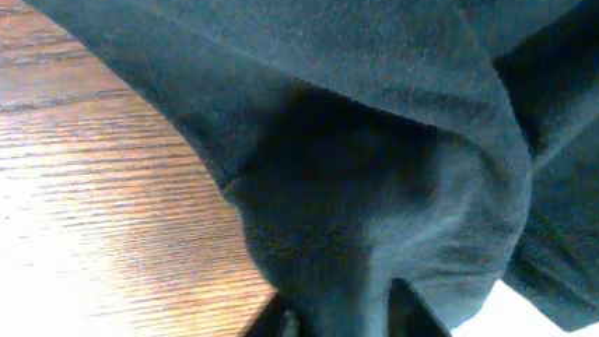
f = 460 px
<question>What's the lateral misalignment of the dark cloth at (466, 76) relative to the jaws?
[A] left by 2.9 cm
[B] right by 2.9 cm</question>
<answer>[B] right by 2.9 cm</answer>
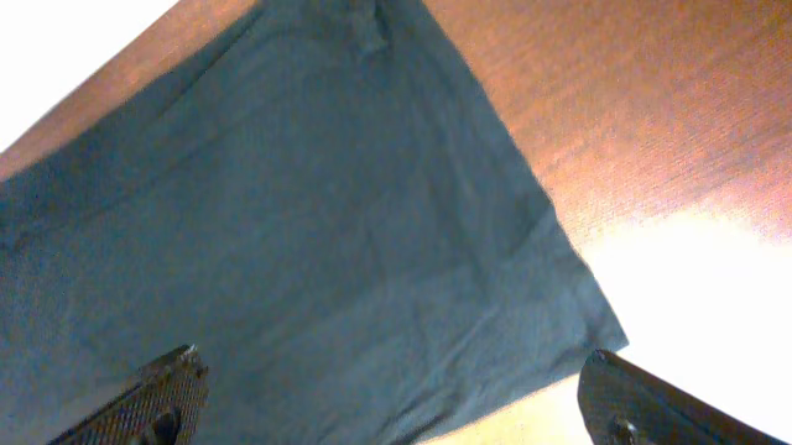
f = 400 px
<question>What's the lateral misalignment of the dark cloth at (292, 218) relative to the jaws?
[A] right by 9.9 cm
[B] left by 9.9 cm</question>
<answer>[B] left by 9.9 cm</answer>
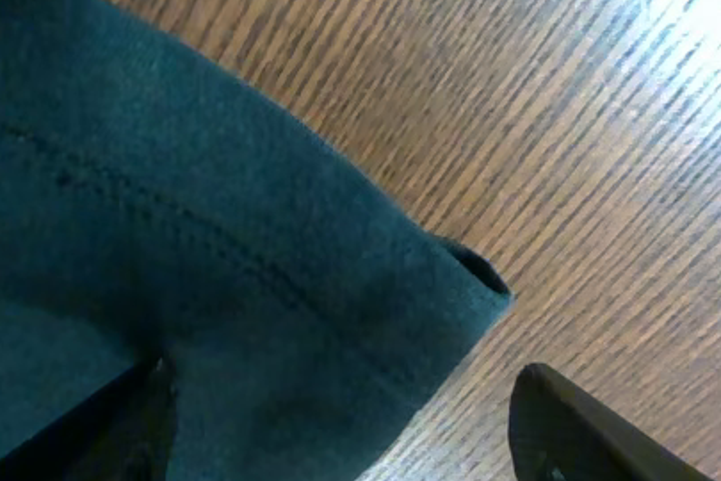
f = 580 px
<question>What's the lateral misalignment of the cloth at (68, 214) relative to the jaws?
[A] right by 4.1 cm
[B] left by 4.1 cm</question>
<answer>[B] left by 4.1 cm</answer>
